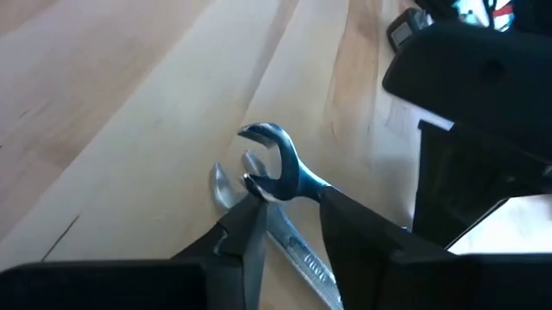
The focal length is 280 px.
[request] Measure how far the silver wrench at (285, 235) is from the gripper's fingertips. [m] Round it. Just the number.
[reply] 0.02
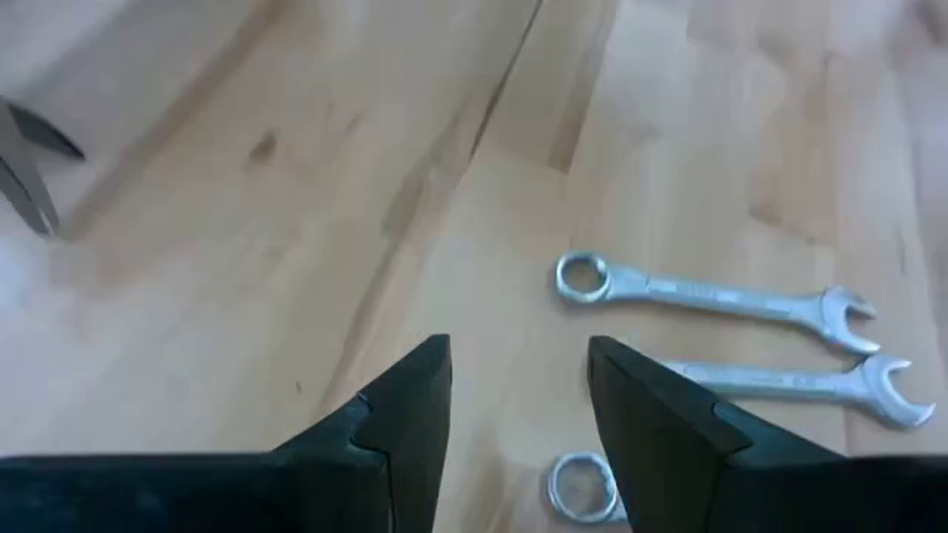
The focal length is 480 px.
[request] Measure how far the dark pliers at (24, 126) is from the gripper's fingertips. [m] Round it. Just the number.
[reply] 0.21
